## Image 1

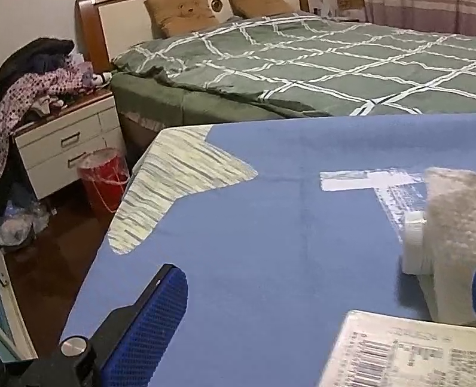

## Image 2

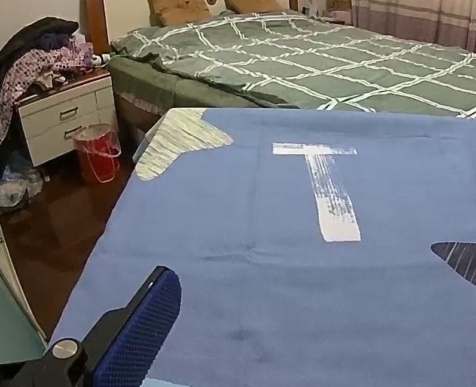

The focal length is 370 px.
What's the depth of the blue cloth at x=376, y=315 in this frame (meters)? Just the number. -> 0.3
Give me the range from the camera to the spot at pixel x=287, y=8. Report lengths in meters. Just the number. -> 3.0
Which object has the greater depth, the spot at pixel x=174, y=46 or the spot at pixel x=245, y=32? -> spot at pixel x=245, y=32
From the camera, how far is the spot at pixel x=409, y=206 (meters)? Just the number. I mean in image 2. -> 0.4
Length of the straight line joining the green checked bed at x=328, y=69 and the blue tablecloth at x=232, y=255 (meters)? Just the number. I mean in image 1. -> 1.3
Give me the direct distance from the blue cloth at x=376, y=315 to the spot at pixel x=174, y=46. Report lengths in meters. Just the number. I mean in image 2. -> 2.0
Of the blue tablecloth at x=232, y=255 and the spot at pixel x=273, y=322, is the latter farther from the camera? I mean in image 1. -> No.
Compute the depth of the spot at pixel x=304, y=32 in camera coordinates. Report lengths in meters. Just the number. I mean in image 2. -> 2.4
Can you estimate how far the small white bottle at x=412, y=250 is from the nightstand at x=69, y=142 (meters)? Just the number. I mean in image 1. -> 1.9
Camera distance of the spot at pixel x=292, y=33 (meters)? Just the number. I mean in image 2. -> 2.4
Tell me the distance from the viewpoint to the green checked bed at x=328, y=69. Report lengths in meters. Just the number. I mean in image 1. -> 1.4
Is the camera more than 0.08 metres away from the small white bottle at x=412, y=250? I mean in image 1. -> Yes.
